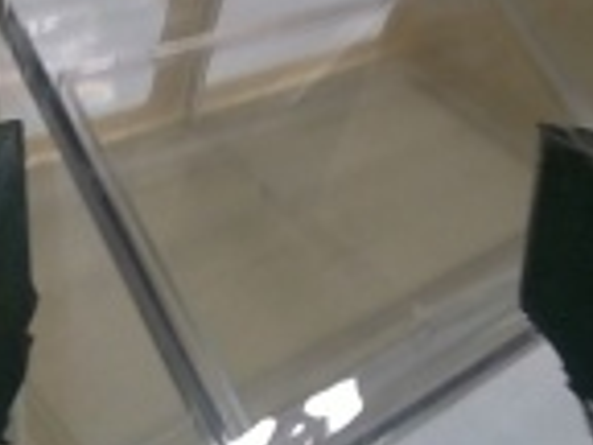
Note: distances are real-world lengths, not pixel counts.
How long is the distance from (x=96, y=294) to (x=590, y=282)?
0.183 meters

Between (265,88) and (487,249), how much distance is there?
110mm

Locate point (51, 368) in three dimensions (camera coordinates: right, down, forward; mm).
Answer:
(-66, 39, 237)

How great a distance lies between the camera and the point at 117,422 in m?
0.231

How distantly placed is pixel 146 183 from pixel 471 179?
0.420 ft

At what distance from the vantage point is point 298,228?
12.04 inches

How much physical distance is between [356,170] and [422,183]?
0.025 metres

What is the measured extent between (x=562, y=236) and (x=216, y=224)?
0.653ft

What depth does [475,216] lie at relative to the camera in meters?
0.336

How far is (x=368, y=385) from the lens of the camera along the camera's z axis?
156 millimetres

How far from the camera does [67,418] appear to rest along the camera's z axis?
0.227 meters

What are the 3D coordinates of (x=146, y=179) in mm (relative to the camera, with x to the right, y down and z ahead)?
(-53, -15, 306)

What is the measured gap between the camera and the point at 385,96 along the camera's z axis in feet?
1.258

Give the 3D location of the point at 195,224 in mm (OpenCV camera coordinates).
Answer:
(-34, 0, 296)

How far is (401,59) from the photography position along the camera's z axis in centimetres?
41.0

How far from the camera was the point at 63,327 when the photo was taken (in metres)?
0.248

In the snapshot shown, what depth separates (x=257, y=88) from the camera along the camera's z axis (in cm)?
36.3
